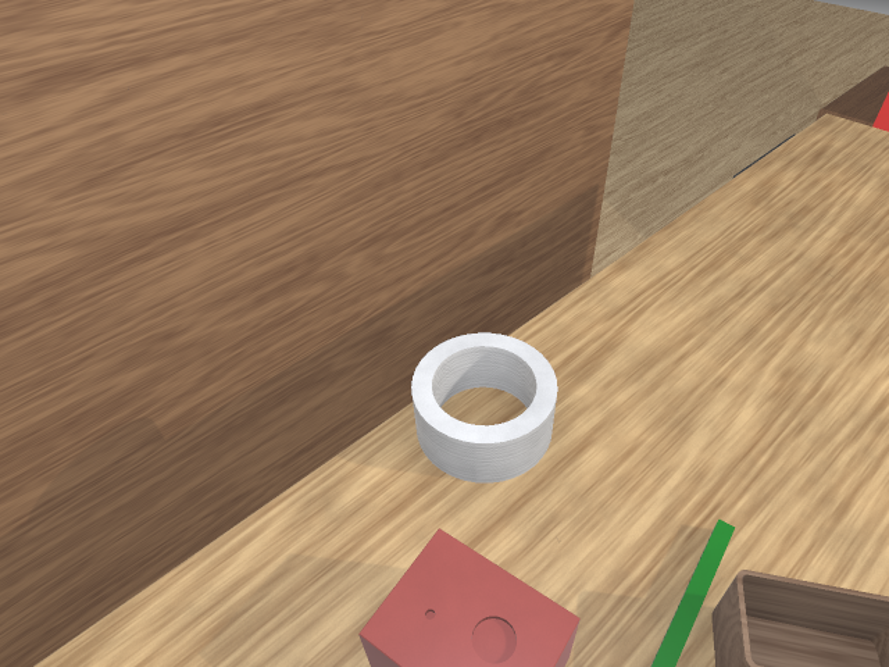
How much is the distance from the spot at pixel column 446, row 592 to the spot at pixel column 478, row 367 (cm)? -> about 19.8 cm
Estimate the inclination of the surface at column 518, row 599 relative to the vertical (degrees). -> about 90°
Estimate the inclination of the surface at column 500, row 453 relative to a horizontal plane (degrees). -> about 90°
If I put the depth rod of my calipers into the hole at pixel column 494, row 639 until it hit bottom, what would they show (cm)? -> about 0.3 cm
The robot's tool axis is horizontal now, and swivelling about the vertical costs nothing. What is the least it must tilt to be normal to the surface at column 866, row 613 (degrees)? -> about 0°
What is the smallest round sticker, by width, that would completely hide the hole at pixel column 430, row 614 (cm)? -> about 0.5 cm
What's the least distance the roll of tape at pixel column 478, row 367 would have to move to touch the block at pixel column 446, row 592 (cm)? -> about 7.0 cm
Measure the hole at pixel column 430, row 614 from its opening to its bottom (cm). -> about 0.3 cm
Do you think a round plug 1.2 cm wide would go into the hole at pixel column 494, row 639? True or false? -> true
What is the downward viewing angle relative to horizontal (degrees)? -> about 44°
